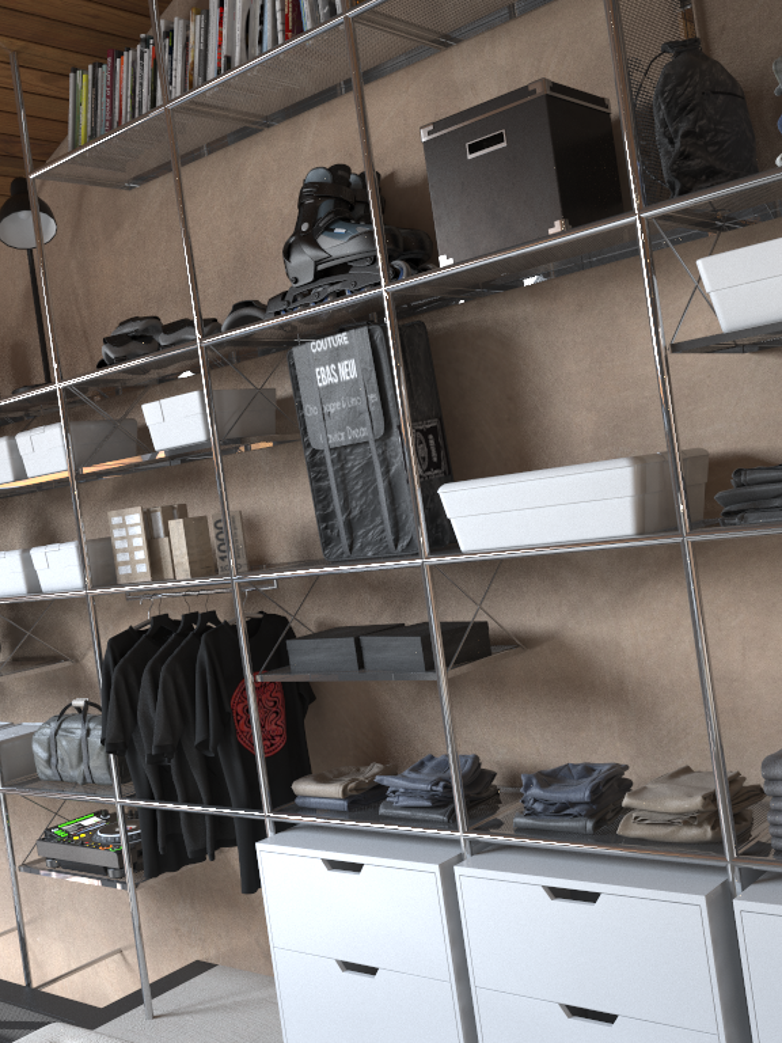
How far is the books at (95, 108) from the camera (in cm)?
335.1
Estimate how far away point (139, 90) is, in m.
3.11
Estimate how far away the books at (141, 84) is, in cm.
313.5
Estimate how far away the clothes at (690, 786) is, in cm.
232.4
